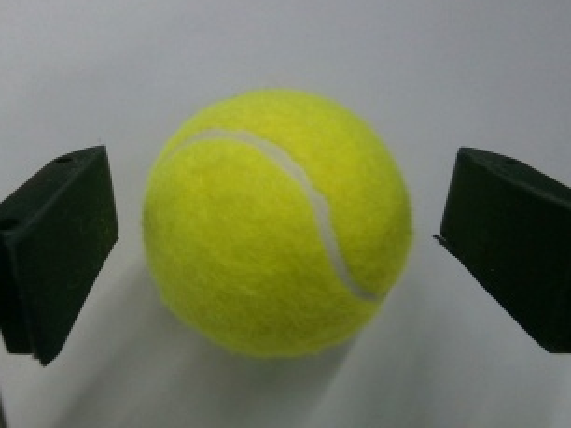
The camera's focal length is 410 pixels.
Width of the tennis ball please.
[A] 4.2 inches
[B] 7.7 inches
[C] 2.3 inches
C
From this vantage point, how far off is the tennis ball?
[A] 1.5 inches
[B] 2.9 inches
B
